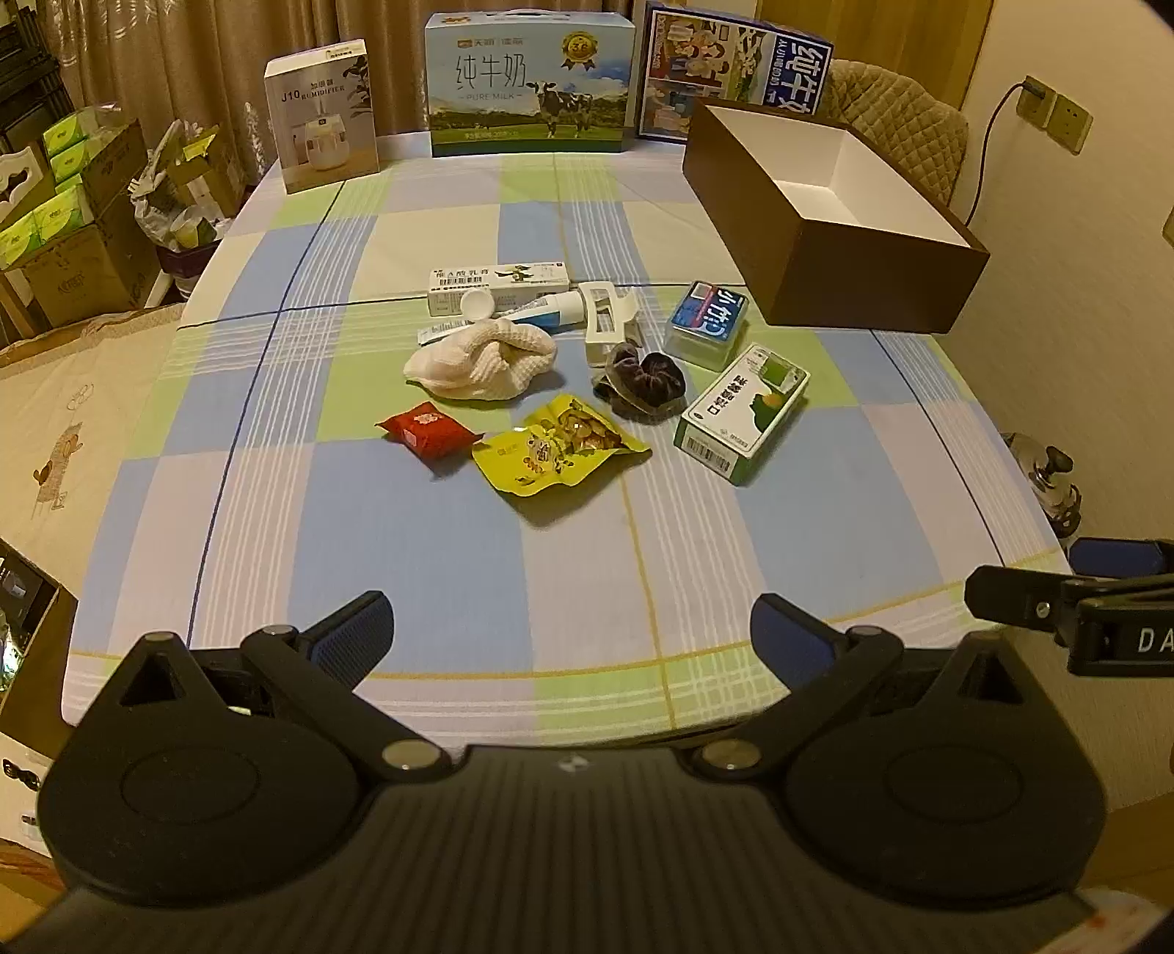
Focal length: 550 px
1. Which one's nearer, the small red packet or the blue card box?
I'd say the small red packet.
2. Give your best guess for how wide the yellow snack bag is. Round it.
roughly 0.09 meters
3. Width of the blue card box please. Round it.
Best guess: 0.06 meters.
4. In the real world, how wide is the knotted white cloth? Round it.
roughly 0.06 meters
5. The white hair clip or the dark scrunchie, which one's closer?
The dark scrunchie is closer to the camera.
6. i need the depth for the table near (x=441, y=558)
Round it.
Around 0.32 meters.
